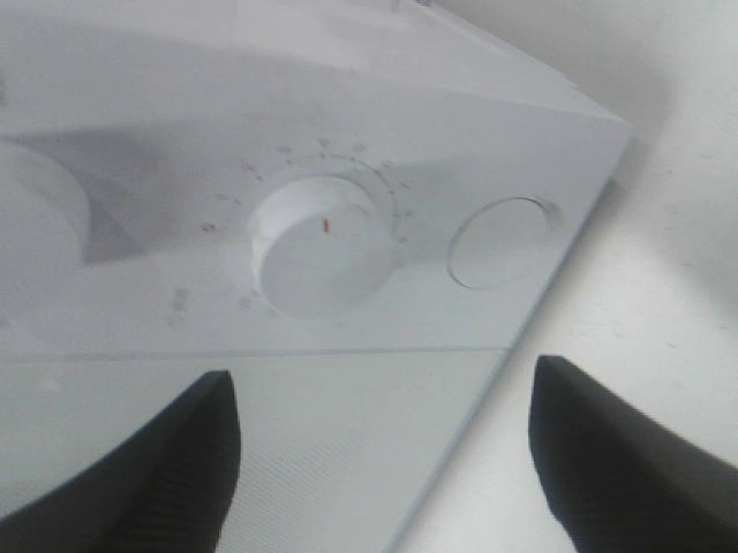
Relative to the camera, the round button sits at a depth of 7 inches.
